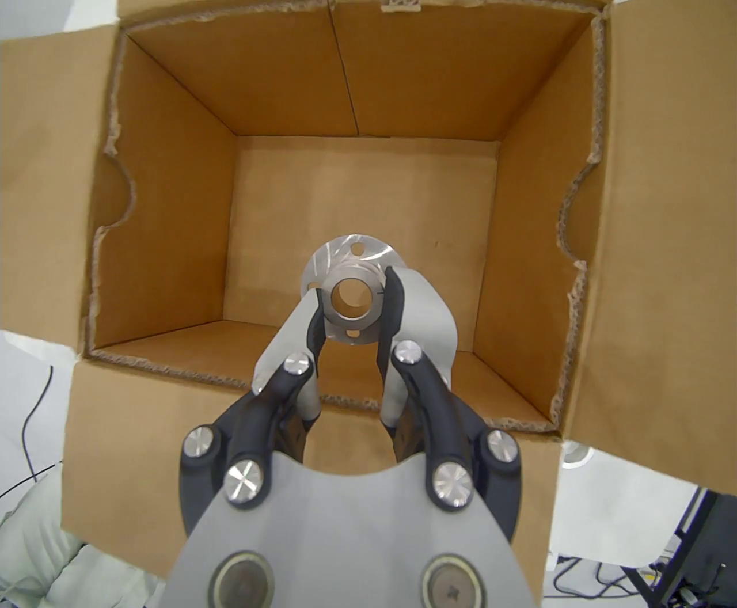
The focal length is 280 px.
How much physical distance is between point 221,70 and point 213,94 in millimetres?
40

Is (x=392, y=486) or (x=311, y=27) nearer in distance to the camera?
(x=392, y=486)

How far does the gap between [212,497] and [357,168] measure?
30.1 cm

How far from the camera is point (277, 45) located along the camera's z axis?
0.588ft

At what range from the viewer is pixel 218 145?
0.932 feet

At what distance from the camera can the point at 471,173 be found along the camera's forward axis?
27.7 centimetres

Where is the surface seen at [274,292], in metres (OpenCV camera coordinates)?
(-0.097, -0.004, 0.319)

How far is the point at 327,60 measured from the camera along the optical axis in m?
0.190

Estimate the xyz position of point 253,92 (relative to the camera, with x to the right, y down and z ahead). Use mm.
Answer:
(-92, -180, 233)

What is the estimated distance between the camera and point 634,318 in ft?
0.375

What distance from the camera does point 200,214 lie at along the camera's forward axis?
27.5cm

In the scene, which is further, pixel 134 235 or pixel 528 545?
pixel 134 235

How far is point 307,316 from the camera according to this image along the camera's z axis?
0.361 feet

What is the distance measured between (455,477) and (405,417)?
0.030m

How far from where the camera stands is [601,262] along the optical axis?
0.411 feet

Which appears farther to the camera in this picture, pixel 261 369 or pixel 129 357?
pixel 129 357

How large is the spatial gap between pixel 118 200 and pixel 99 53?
0.327ft

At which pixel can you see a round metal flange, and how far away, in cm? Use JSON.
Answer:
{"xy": [345, 253], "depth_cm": 13.4}
